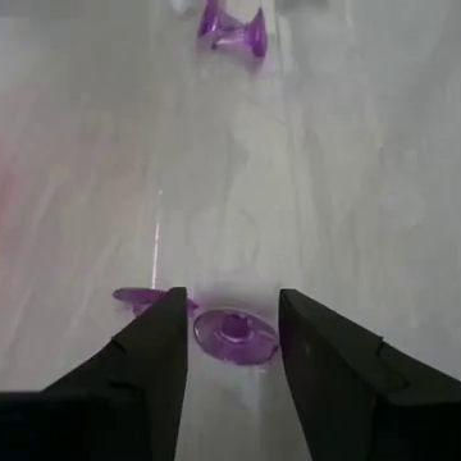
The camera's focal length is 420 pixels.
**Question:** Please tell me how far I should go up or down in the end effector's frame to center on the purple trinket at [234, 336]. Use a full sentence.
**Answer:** Measured in the wrist cam image, the purple trinket at [234, 336]'s vertical distance from the end effector's aim line is 1.2 cm down.

